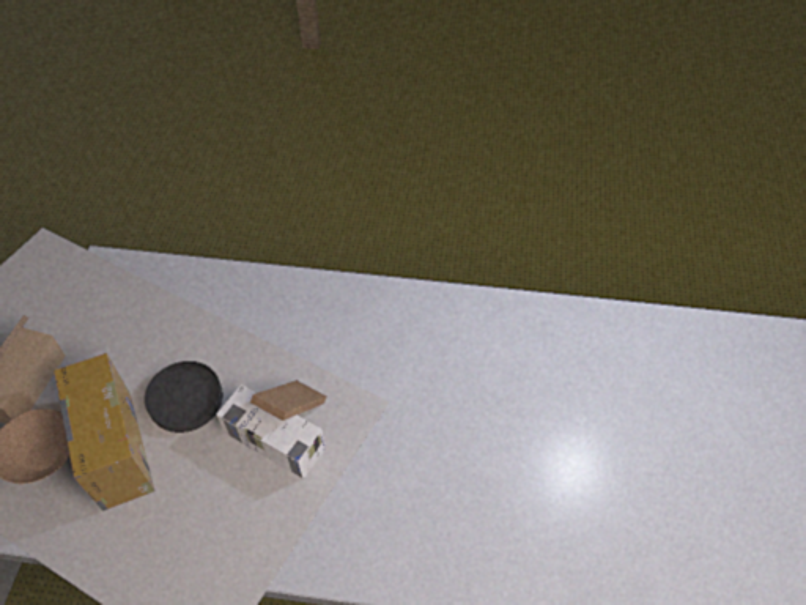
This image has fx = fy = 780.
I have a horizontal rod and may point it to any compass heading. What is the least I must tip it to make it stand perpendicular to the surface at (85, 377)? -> approximately 90°
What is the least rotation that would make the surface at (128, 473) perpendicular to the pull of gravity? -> approximately 90°
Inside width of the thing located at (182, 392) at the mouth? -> approximately 10.8cm
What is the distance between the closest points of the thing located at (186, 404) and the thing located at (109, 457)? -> approximately 1.8cm
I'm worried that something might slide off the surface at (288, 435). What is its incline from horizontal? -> approximately 0°
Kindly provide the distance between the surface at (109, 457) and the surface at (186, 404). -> approximately 18.1cm
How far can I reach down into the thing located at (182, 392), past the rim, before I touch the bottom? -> approximately 1.7cm
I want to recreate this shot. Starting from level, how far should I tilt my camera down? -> approximately 54°
